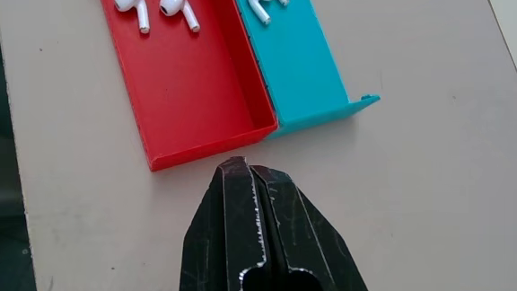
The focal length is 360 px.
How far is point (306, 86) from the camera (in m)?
0.243
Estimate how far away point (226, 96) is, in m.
0.226
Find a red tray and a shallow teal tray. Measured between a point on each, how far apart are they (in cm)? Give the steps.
Red tray: at (200, 101), depth ≈ 22.2 cm
Shallow teal tray: at (306, 88), depth ≈ 24.3 cm
Gap across the image ≈ 7.2 cm
Depth gap = 24.3 - 22.2 = 2.1 cm
Total distance = √(gap across the image² + depth gap²) = √(7.2² + 2.1²) = 7.5 cm
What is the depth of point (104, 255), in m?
0.192
